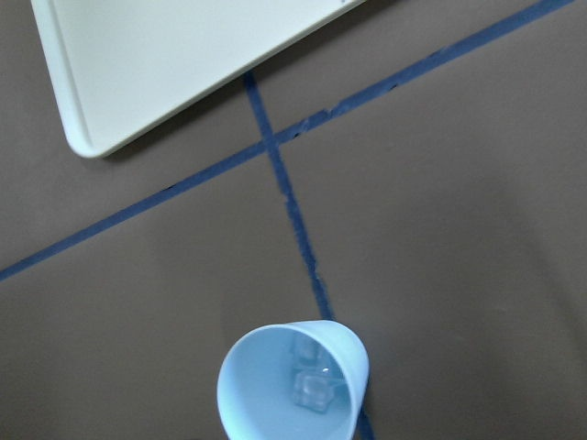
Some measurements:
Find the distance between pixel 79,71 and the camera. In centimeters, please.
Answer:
39.2 cm
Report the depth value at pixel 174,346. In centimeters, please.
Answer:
33.9 cm
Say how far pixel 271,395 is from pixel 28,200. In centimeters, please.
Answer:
30.9 cm
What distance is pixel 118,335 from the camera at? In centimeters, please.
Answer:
35.9 cm
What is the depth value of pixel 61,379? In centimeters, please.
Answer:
37.8 cm
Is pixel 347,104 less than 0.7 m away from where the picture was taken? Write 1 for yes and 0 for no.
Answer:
1
